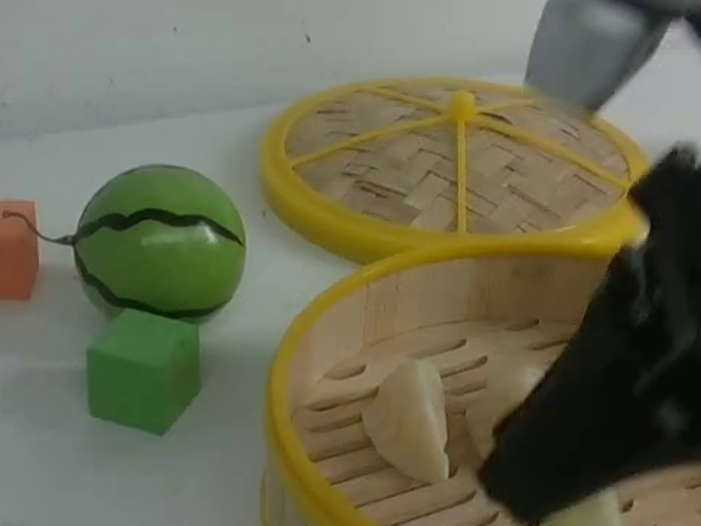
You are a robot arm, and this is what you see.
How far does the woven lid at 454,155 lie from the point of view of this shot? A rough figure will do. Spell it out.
sixty-nine centimetres
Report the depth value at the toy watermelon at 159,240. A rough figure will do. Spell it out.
fifty-four centimetres
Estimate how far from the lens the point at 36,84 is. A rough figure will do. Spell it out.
seventy-three centimetres
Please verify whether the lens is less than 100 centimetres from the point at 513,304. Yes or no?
yes
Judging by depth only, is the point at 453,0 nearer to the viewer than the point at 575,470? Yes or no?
no
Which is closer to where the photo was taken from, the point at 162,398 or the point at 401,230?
the point at 162,398
